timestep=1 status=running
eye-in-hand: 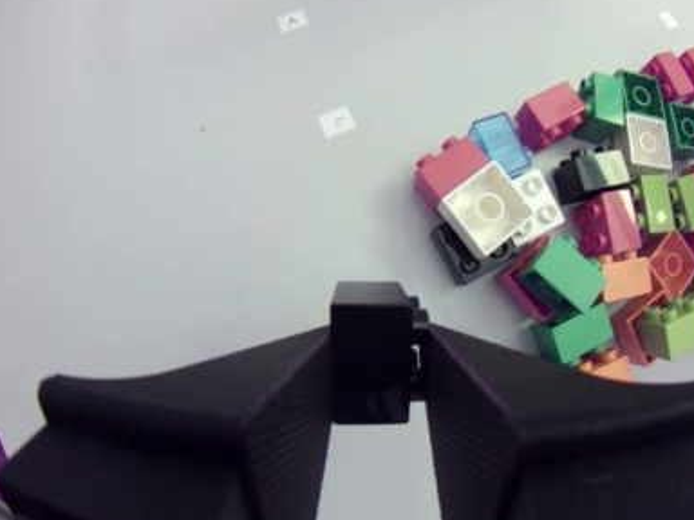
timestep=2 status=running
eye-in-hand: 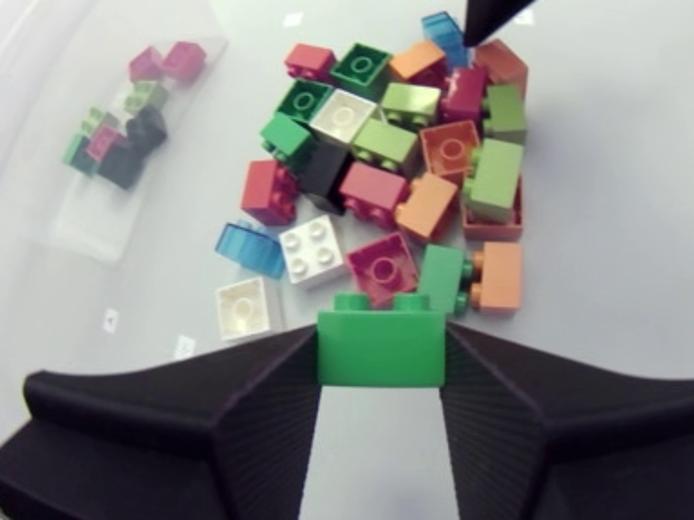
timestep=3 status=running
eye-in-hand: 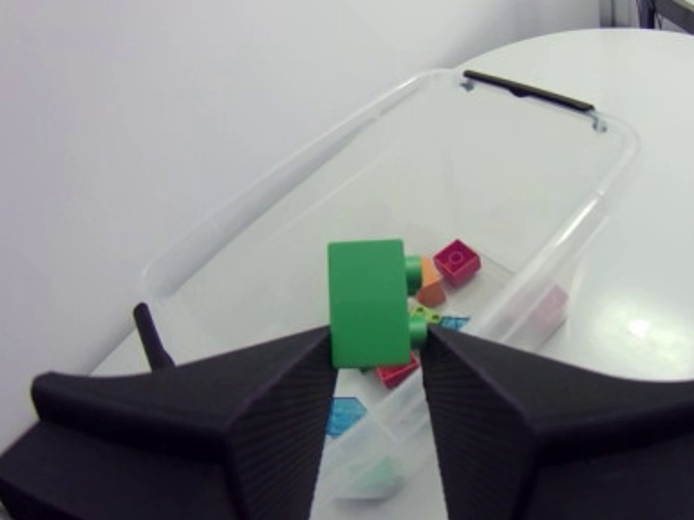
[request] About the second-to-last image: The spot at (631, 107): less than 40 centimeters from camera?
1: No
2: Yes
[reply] 2: Yes
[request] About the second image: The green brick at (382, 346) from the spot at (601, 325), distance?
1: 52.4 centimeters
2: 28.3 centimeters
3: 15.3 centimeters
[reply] 3: 15.3 centimeters
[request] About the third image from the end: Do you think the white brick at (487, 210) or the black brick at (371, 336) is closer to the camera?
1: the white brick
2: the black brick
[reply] 2: the black brick
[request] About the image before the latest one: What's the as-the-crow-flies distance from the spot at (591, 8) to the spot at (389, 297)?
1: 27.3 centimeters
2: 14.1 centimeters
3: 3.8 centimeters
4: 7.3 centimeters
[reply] 1: 27.3 centimeters
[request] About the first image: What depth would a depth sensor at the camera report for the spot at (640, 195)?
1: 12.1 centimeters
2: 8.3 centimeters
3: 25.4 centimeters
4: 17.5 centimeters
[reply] 4: 17.5 centimeters
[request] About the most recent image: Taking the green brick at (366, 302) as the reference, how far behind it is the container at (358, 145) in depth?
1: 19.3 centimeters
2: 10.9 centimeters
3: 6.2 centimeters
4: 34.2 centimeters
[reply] 1: 19.3 centimeters
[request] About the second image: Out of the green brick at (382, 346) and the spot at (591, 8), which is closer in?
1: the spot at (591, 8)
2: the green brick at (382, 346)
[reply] 2: the green brick at (382, 346)
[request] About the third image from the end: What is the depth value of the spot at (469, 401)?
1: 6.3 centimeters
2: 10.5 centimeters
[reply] 1: 6.3 centimeters
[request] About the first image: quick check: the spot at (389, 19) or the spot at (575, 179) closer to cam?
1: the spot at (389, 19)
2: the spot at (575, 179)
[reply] 2: the spot at (575, 179)
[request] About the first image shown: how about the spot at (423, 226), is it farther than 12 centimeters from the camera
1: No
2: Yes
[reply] 2: Yes
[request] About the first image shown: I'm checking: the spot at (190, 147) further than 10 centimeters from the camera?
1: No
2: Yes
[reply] 2: Yes
